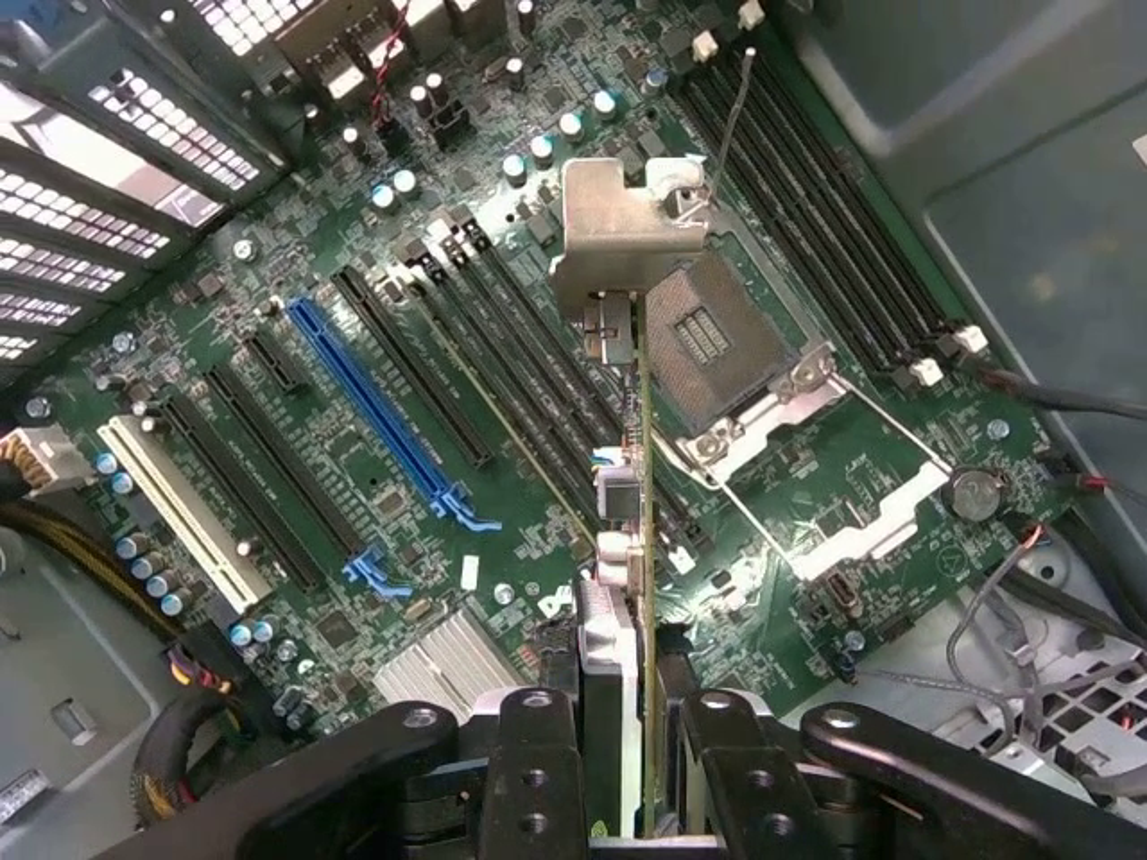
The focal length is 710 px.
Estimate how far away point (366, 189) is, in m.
0.266
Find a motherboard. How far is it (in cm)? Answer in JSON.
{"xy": [348, 425], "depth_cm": 27.1}
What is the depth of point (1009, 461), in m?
0.277
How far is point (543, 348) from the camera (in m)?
0.270
